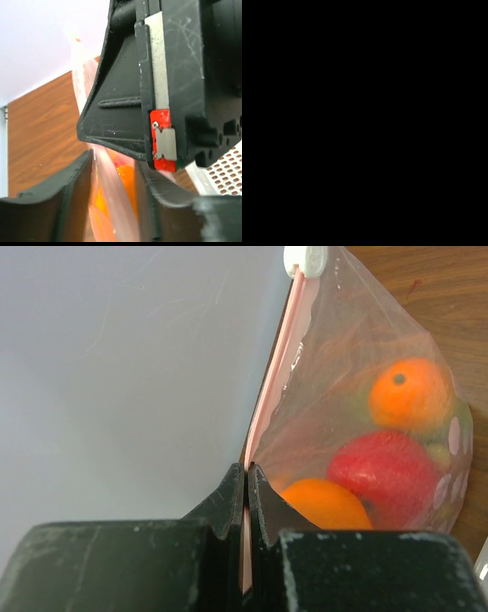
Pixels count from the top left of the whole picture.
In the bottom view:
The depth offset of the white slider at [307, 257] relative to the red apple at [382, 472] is -10.6 centimeters.
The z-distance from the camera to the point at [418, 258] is 40.5 centimeters.
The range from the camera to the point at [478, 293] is 34.8 centimeters.
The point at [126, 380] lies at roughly 46.5 centimeters from the camera.
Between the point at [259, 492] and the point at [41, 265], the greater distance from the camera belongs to the point at [41, 265].
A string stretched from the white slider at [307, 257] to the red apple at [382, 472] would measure 16.2 centimeters.
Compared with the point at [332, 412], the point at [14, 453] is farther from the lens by 19.8 centimeters.
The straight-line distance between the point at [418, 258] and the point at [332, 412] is 35.2 centimeters.
